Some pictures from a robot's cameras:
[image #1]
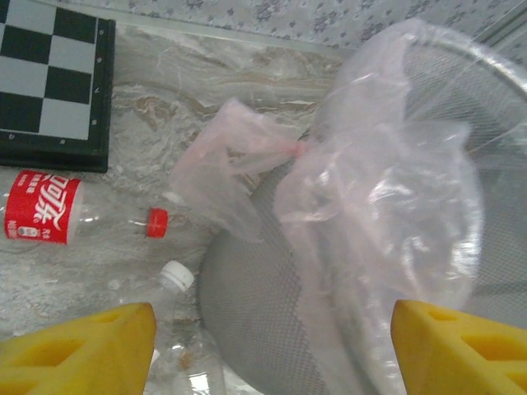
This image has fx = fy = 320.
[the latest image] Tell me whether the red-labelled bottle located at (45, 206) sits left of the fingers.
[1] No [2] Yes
2
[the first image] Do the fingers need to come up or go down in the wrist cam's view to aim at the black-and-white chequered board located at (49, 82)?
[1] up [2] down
1
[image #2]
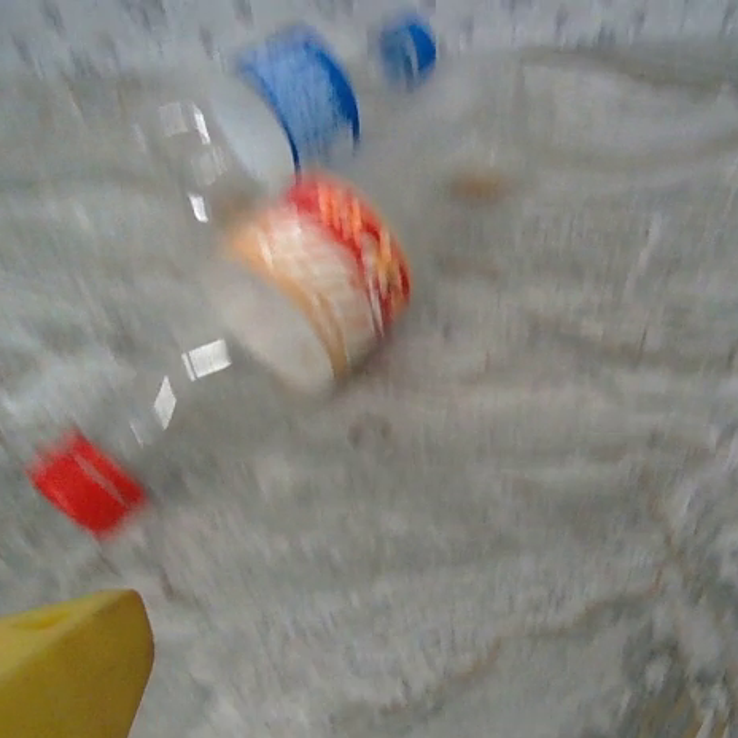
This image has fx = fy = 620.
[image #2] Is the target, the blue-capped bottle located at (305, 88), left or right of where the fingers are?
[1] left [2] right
1
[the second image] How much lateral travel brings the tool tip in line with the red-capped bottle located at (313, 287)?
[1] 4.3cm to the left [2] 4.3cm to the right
1
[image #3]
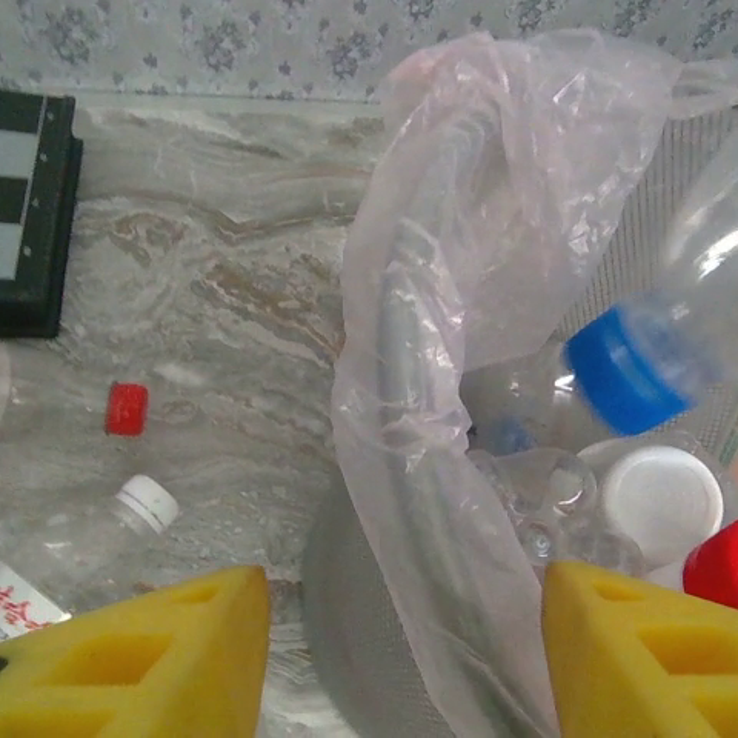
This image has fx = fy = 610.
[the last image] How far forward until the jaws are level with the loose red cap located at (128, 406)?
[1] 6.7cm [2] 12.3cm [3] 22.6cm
3
